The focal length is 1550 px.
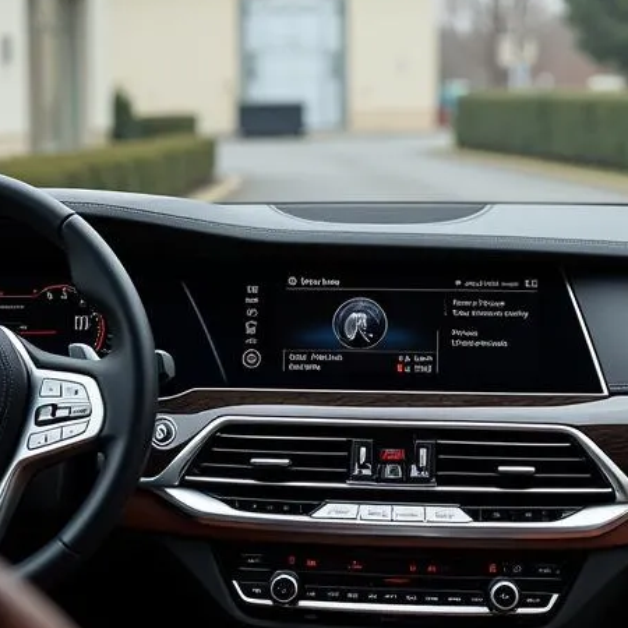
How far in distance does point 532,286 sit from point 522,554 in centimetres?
51

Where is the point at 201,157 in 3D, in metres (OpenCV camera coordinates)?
(-0.46, -0.64, 6.46)

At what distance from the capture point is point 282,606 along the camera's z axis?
2.93 meters

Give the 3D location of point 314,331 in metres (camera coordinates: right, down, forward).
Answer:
(0.00, 0.03, 2.98)

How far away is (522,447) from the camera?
2842 millimetres

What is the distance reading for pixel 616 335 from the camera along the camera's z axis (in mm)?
2945

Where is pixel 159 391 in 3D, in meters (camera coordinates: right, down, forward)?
(-0.29, 0.15, 2.96)

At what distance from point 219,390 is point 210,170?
271 centimetres

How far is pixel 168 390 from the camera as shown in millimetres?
2944

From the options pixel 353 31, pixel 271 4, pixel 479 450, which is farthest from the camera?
pixel 271 4

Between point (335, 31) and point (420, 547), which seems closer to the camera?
point (420, 547)

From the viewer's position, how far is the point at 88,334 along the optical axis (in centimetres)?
290

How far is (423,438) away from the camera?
2.86 meters

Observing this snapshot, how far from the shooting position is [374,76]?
10.4 m

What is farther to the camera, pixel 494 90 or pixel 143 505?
pixel 494 90

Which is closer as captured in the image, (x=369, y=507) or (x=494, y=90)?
(x=369, y=507)

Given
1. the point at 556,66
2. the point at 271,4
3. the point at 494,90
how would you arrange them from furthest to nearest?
1. the point at 271,4
2. the point at 556,66
3. the point at 494,90

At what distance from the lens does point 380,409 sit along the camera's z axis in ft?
9.48

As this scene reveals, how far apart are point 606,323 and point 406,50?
8.64 metres

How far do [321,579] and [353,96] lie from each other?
7.32m

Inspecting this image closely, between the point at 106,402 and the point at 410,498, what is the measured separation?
35.8 inches

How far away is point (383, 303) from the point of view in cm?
298

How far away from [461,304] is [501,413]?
0.79 feet
